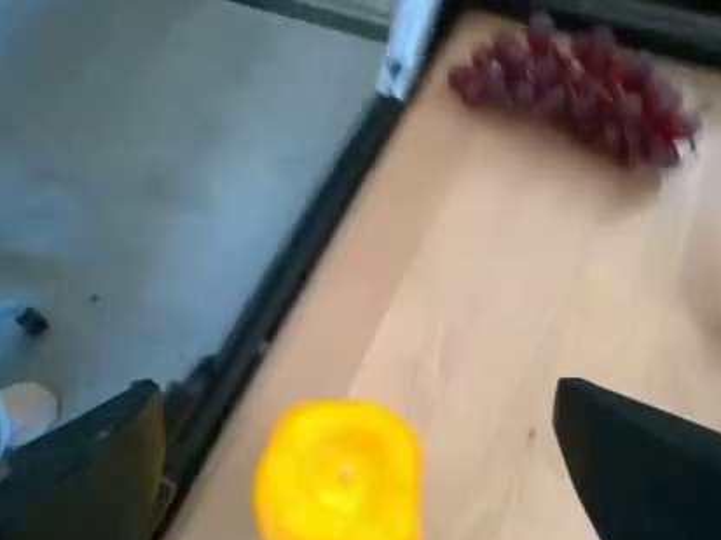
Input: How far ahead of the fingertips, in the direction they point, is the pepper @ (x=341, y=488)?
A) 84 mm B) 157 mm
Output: A
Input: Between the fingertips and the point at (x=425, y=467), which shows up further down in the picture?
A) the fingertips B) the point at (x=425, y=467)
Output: B
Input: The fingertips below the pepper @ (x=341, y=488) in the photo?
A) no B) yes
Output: A
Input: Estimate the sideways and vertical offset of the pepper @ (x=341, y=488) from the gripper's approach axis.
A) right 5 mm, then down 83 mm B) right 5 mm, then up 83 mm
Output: A
